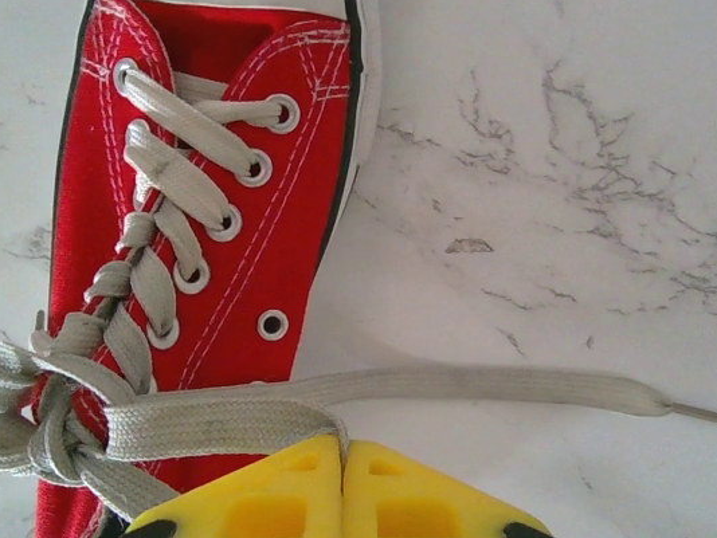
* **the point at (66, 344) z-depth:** 11 cm
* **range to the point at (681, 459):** 17 cm
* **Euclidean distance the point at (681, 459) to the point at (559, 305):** 6 cm
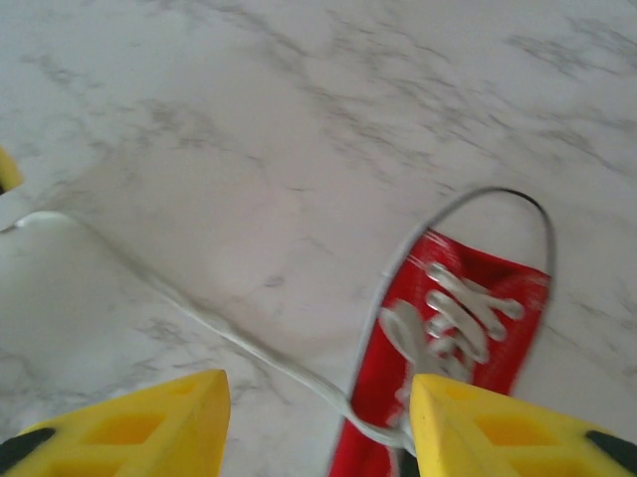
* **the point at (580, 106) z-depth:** 29 cm
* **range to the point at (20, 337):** 27 cm
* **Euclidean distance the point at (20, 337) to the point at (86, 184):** 12 cm
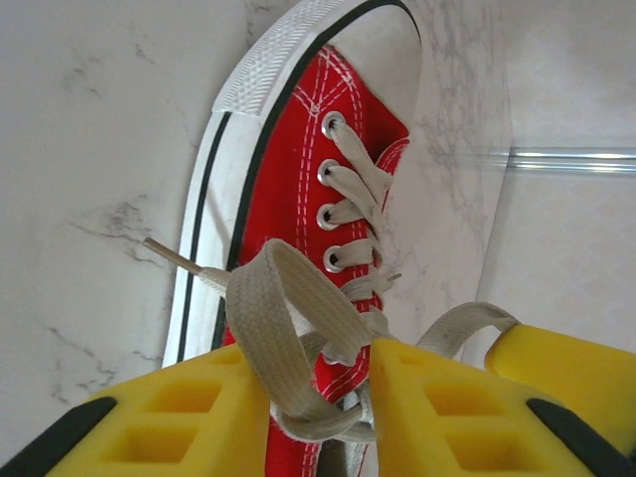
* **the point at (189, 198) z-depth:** 13 cm
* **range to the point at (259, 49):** 13 cm
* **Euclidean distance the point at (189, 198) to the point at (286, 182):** 3 cm
